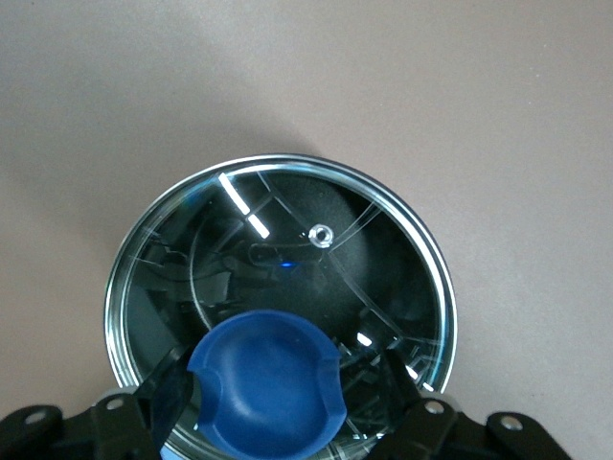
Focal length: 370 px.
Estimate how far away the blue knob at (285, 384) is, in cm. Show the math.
Real size ≈ 5.2 cm
Edges: (201, 394), (339, 378)
Size in pixels = sqrt((339 - 201)^2 + (394 - 378)^2) = 139 px
Distance from the camera = focal length * real size / size in pixels = 370 * 5.2 / 139 = 13.8 cm
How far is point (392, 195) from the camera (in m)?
0.172
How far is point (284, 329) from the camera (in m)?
0.144
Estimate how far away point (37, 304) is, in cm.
26.7
